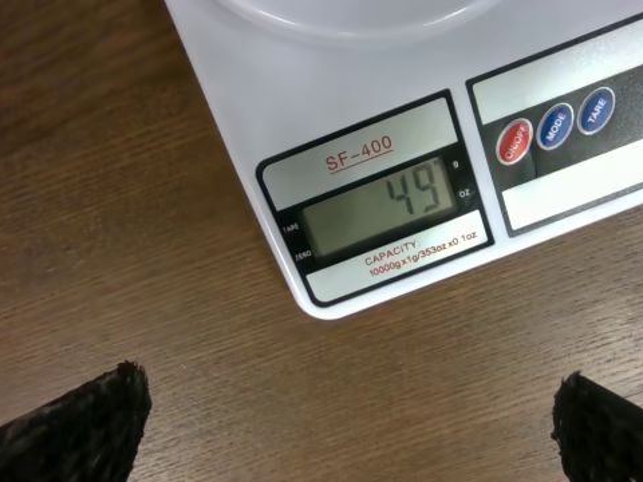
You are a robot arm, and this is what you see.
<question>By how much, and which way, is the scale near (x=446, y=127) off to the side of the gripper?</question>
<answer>Right: 3.0 centimeters.</answer>
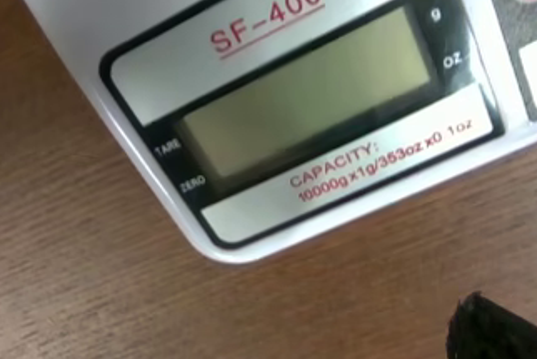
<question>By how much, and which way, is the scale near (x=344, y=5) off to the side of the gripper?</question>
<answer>Right: 2.7 centimeters.</answer>
